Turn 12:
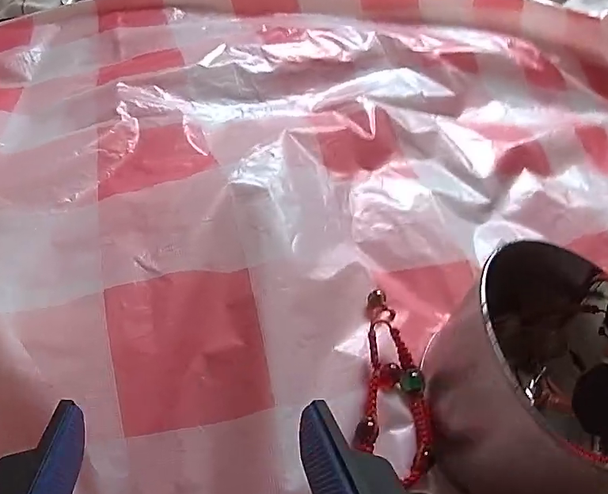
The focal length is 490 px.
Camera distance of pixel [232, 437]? Approx. 150 millimetres.
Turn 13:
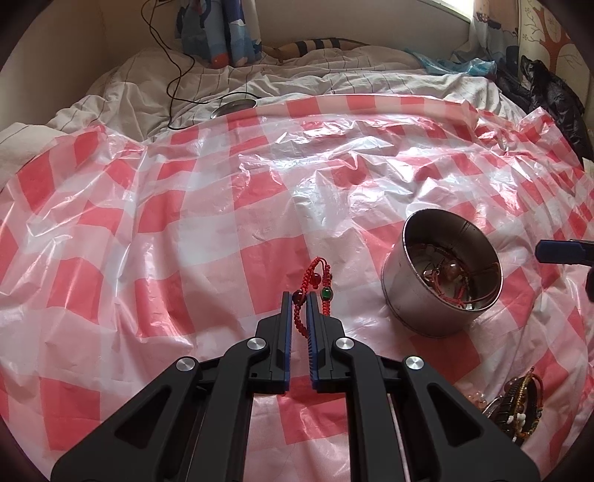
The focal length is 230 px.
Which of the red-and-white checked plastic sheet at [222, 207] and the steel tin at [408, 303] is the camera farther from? The red-and-white checked plastic sheet.
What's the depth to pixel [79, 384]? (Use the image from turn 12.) Approx. 139 millimetres.
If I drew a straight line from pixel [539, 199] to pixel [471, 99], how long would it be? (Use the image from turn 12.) Approx. 100 millimetres.
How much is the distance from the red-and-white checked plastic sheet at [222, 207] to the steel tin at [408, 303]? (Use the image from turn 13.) Approx. 187 millimetres.
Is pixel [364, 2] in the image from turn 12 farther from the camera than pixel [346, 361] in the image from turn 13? Yep.
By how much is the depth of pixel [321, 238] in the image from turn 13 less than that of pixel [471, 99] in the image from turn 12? 139 millimetres.
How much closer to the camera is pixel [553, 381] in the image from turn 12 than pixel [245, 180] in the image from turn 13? 68 millimetres.
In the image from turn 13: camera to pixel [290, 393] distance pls Approx. 142 millimetres.
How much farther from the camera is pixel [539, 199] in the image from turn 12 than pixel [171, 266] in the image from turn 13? 90 millimetres.
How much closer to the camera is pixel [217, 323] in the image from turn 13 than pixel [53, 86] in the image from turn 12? 124 millimetres.
